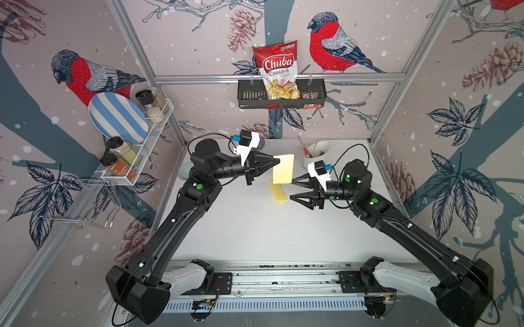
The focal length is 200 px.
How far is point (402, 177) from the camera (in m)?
1.020
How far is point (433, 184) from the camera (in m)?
0.825
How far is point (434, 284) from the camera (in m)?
0.477
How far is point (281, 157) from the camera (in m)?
0.569
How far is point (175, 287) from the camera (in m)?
0.501
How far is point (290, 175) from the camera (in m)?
0.615
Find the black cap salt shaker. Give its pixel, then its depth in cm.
(155, 116), 84.7 cm
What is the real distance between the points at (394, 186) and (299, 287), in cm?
73.7
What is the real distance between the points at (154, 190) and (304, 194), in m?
0.777
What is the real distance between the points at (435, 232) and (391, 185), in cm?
30.8
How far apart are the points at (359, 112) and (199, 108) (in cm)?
92.0
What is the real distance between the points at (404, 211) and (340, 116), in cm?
60.6
